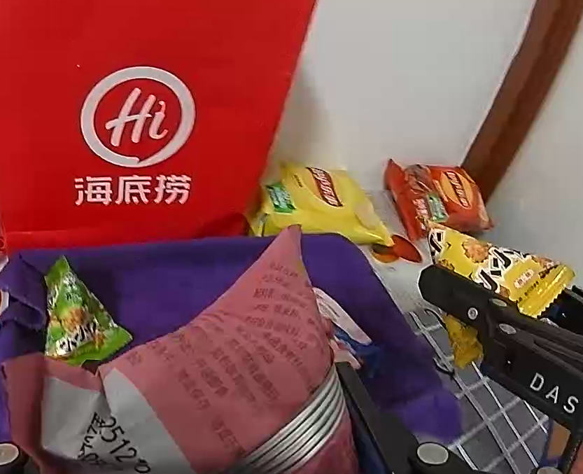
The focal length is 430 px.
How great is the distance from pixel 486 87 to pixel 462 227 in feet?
0.737

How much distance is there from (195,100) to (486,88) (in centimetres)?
51.3

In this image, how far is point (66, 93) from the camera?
0.251 metres

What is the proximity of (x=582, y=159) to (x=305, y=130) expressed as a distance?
1.430 ft

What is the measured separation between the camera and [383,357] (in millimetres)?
368

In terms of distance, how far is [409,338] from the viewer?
37.0 centimetres

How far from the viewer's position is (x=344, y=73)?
0.482 meters

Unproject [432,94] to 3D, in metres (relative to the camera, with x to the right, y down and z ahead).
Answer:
(0.206, -0.200, 0.570)

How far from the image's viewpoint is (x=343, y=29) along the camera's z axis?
43.8cm

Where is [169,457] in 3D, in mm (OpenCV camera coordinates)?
(-22, 42, 72)

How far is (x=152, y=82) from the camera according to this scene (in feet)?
0.904

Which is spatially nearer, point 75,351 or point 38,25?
point 38,25

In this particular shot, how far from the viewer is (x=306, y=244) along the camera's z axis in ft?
1.443

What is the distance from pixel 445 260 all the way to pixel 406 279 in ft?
0.975

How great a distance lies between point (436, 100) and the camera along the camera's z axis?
579 mm

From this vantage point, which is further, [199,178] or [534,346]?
[199,178]

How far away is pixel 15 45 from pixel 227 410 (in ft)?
0.844

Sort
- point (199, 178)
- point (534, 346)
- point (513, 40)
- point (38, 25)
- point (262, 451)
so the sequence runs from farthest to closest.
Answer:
point (513, 40), point (199, 178), point (38, 25), point (534, 346), point (262, 451)

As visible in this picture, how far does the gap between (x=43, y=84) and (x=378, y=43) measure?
1.238 ft

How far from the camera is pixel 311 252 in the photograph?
1.441 ft

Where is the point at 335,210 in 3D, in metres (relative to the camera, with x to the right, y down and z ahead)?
(0.050, -0.030, 0.489)

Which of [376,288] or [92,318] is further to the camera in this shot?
[376,288]

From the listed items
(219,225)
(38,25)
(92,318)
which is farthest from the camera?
(219,225)
